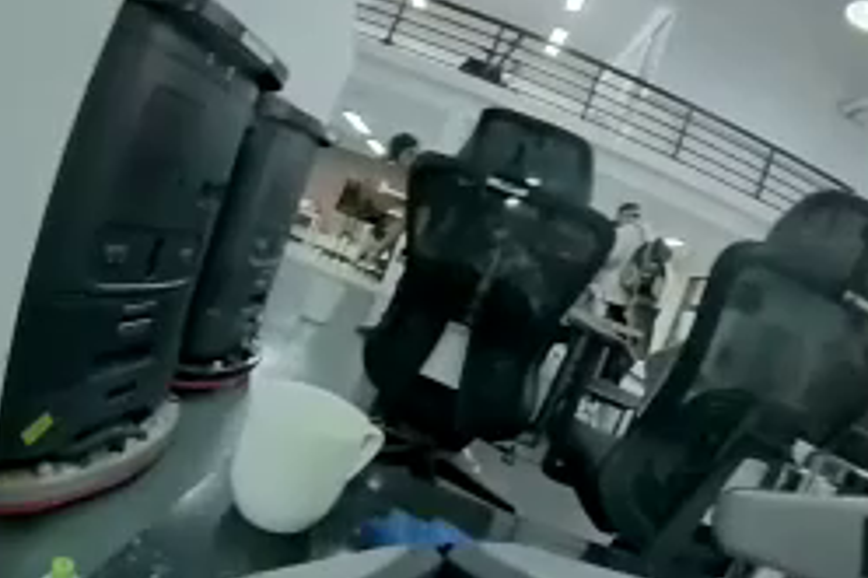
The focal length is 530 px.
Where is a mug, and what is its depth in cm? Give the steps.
Position in the image: (299, 453)
Edge pixels: (239, 433), (347, 484)
Apparent span = √((347 - 239)² + (484 - 433)²) = 119 px
Physical span ≈ 7.5 cm
Distance from the camera = focal length × physical span / apparent span = 530 × 7.5 / 119 = 33.4 cm
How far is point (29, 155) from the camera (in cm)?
45.7
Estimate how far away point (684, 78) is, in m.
5.869
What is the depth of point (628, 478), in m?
0.988
